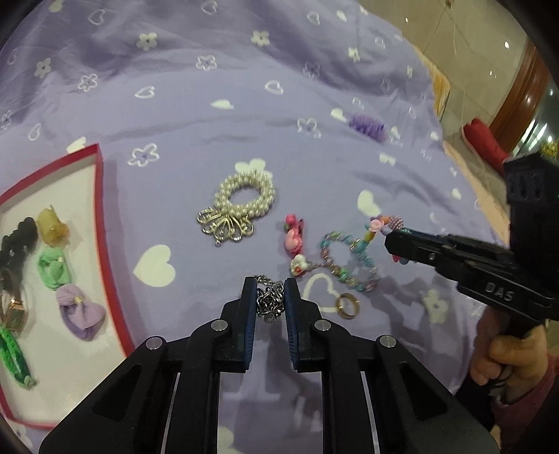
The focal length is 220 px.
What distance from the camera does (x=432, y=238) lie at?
0.411 ft

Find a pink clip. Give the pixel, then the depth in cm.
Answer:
(293, 237), 18.8 cm

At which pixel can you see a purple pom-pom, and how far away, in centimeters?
[367, 126], 34.7 centimeters

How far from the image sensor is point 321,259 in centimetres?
19.4

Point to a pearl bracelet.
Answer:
[244,196]

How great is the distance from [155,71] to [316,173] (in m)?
0.360

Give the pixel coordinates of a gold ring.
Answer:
(347, 305)

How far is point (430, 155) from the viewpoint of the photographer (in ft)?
1.713

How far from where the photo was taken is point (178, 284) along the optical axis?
0.502 feet

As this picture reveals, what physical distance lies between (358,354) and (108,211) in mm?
235

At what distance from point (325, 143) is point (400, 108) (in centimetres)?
43.9

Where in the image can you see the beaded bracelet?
(348, 268)

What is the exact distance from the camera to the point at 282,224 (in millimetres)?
208

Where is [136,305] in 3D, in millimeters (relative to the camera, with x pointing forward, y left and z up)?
(134, 102, -58)

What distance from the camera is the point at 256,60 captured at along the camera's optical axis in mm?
361

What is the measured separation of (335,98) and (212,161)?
364 millimetres

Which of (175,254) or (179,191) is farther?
(179,191)

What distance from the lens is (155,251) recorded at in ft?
0.536

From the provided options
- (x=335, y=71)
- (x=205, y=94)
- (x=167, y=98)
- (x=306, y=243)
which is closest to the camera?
(x=306, y=243)

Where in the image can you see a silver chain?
(270, 303)

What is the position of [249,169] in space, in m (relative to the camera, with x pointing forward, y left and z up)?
(0.239, 0.022, 0.068)

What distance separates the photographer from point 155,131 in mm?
246

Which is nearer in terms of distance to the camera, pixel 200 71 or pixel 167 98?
pixel 167 98
